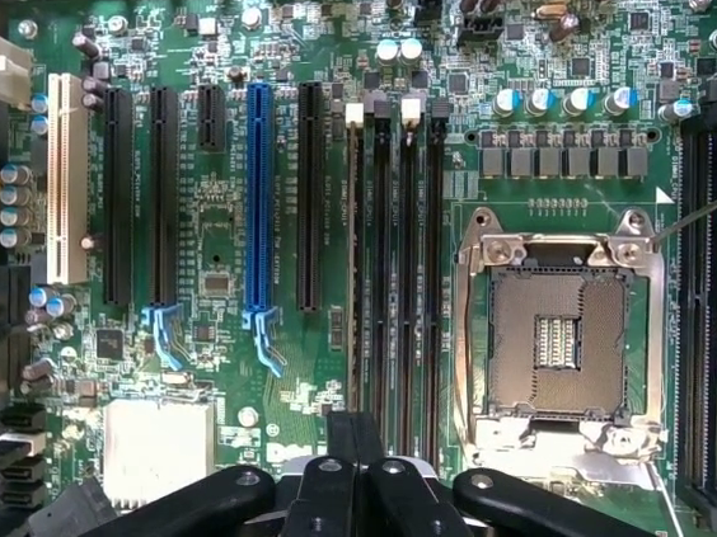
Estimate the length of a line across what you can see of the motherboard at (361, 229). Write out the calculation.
True size: about 27.8 cm
Opposite edges: (8, 226), (704, 232)
Size in the image = sqrt((704 - 8)^2 + (232 - 226)^2) = 696 px
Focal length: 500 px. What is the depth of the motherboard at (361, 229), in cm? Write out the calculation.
Depth = focal length * true size / size in the image = 500 * 27.8 / 696 = 20.0 cm
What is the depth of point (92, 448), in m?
0.216
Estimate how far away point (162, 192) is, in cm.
20.5
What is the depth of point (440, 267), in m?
0.196
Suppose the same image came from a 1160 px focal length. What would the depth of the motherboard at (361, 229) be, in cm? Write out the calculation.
Depth = focal length * true size / size in the image = 1160 * 27.8 / 696 = 46.3 cm
